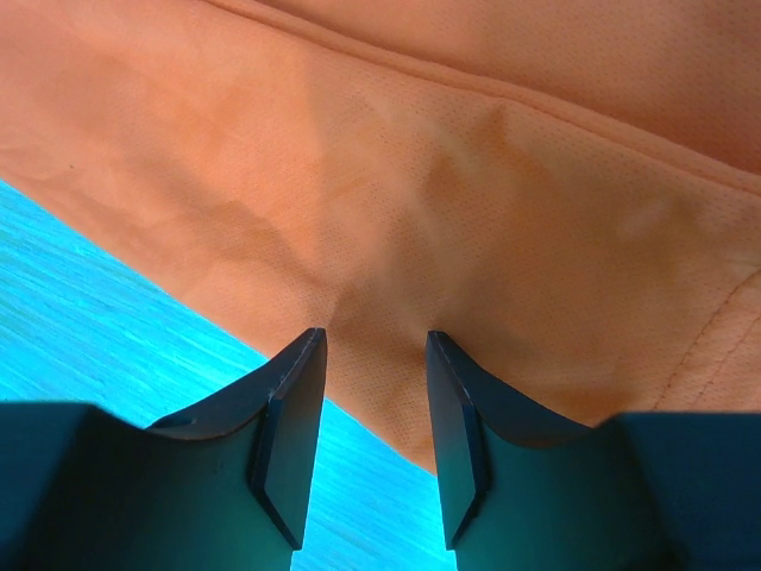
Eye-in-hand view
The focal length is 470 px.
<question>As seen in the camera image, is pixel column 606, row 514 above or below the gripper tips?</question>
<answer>Below.</answer>
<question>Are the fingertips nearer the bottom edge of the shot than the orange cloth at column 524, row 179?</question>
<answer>Yes.</answer>
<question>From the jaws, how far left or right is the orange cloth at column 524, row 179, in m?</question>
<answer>0.040 metres right.</answer>
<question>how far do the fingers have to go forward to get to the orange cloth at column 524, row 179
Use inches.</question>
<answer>0.6 inches.</answer>
